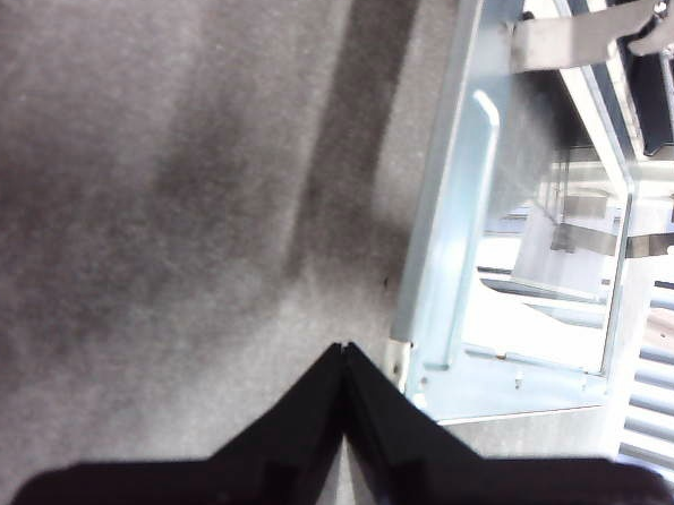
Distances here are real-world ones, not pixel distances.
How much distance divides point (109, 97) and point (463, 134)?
8.6cm

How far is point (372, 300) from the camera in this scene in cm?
19.9

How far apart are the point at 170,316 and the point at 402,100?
0.12 meters

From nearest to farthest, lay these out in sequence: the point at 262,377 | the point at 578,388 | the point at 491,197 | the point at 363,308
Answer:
the point at 262,377, the point at 363,308, the point at 491,197, the point at 578,388

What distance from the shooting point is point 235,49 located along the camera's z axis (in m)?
0.13

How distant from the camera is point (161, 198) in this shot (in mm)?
121

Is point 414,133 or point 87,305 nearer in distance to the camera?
point 87,305

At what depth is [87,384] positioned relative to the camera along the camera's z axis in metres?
0.11

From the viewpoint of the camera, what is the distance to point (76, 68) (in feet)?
0.34

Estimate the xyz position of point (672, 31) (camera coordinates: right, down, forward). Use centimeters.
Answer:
(11.9, -7.8, 18.1)

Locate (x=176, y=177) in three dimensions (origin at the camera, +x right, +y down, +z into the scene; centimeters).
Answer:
(-3.8, -1.8, 12.4)

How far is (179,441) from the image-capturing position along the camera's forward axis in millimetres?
136

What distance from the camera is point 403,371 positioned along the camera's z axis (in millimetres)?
125

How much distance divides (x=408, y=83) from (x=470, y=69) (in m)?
0.06

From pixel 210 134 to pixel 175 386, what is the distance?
0.213 ft

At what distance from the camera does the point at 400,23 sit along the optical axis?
0.19 metres

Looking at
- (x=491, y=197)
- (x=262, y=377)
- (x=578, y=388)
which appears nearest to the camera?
(x=262, y=377)

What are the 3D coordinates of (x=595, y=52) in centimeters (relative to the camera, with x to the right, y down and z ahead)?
(9.1, -7.0, 18.1)

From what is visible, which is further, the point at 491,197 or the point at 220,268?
the point at 491,197

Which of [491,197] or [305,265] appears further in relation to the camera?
[491,197]

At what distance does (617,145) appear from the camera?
0.31 metres

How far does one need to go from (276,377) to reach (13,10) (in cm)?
11.5

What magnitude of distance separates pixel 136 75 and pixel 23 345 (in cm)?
6.1
